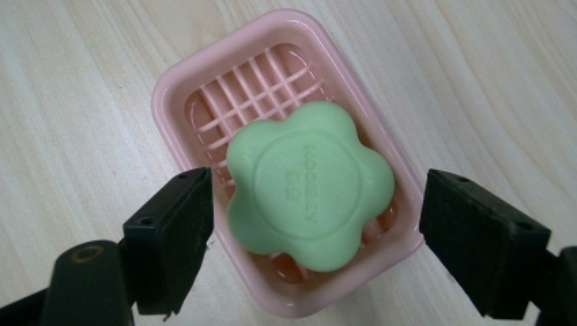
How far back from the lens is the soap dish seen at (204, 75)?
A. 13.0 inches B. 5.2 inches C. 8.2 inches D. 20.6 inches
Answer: B
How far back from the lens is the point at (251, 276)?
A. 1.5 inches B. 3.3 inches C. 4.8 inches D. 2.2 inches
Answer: C
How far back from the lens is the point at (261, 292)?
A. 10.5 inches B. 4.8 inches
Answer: B
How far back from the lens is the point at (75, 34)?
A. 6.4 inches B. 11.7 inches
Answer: A
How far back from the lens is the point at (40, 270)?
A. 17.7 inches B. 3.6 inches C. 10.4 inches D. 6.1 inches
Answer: D
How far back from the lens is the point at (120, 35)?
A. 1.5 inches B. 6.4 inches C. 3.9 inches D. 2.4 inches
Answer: B
